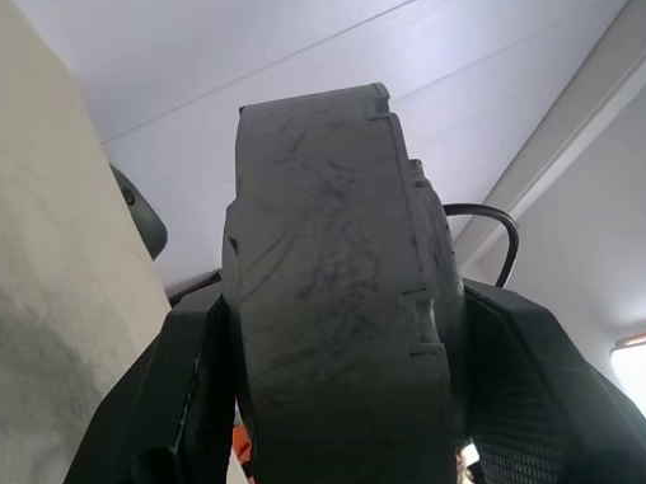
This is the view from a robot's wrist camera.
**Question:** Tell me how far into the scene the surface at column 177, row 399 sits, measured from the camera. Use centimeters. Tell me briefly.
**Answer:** Estimated at 6.3 centimeters.

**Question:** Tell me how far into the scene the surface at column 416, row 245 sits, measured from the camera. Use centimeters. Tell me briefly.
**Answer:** Estimated at 7.9 centimeters.

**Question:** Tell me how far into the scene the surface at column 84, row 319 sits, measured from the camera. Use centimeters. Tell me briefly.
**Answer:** Estimated at 38.9 centimeters.

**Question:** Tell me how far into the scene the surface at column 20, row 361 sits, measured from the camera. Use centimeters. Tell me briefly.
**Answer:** Estimated at 26.7 centimeters.

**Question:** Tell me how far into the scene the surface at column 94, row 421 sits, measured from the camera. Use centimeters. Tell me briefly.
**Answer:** Estimated at 6.4 centimeters.

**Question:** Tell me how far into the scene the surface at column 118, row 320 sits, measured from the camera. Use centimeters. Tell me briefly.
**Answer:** Estimated at 47.4 centimeters.

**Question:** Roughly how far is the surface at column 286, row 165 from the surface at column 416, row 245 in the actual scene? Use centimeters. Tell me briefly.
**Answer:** Best guess: 3.0 centimeters.

